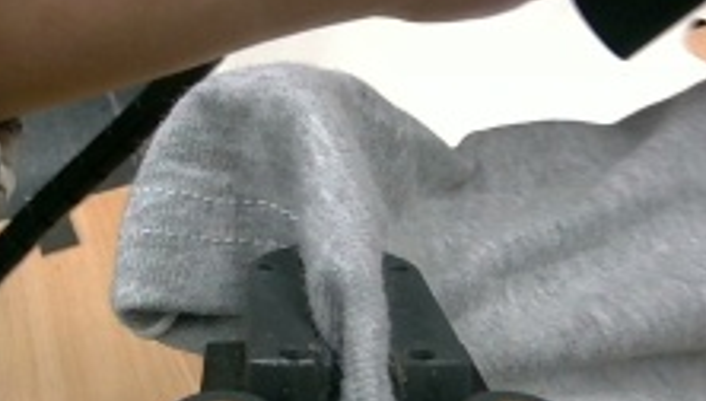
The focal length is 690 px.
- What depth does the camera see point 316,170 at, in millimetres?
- 103 millimetres
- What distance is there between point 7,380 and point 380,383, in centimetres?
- 27 centimetres
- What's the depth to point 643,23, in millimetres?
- 180 millimetres
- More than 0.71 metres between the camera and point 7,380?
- nope
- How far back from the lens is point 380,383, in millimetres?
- 81 millimetres
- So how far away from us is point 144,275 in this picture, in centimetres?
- 11 centimetres
